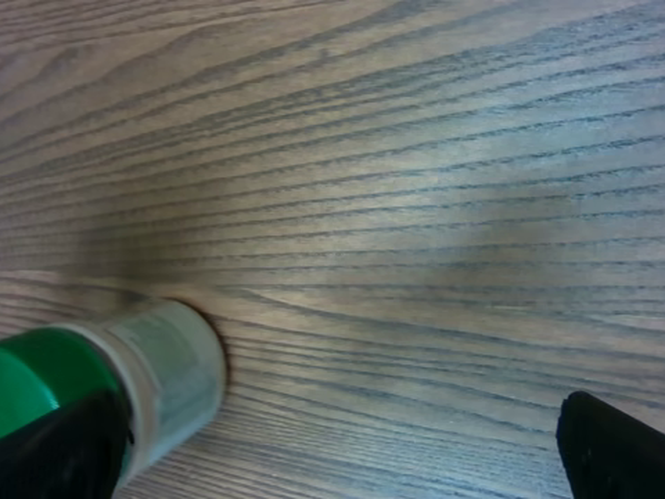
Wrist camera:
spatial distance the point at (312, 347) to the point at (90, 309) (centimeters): 12.9
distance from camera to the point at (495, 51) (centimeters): 16.1
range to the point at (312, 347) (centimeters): 19.6
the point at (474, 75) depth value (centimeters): 16.4
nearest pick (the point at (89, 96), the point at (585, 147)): point at (585, 147)
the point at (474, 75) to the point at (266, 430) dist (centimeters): 17.5
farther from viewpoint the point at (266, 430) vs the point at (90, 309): point at (90, 309)
